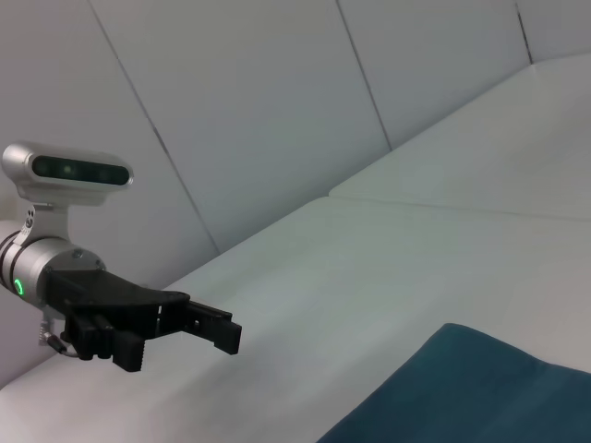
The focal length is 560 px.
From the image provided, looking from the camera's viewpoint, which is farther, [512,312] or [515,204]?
[515,204]

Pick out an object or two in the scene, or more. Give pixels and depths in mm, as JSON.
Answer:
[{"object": "blue shirt", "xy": [480, 393], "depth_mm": 385}, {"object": "white table", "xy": [369, 268], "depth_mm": 662}]

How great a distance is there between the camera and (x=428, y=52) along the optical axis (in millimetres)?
1099

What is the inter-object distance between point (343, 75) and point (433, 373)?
2.373 ft

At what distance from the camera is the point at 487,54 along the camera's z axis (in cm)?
115.8

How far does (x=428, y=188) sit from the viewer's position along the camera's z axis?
814 mm

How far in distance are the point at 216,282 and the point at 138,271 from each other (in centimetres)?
18.8

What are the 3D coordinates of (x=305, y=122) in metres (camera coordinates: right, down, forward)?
(0.007, -0.186, 1.022)

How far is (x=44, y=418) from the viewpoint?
2.221ft

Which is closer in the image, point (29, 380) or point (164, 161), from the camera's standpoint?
point (29, 380)

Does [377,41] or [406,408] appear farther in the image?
[377,41]

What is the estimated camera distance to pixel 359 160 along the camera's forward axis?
1.079 meters

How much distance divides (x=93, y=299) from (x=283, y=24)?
0.700 metres

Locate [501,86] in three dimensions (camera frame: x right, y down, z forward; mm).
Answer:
(412, -282, 1158)

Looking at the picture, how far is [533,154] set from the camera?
0.766 meters

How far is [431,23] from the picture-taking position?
108.9 centimetres

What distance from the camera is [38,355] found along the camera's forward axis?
86.6 cm

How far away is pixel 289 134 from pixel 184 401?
1.876 ft
